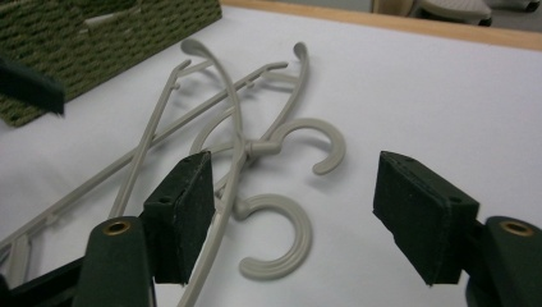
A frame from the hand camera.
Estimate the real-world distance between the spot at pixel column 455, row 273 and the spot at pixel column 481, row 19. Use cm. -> 191.0
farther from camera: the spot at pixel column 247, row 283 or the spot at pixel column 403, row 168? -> spot at pixel column 247, row 283
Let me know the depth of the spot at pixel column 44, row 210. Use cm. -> 25.0
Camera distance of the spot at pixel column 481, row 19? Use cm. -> 146.9
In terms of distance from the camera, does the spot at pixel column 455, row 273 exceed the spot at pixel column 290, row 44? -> no
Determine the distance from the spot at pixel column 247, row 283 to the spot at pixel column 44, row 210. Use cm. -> 20.5
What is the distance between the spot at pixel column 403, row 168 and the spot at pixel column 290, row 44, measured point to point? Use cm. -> 35.7
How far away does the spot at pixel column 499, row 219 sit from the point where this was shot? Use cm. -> 6.9
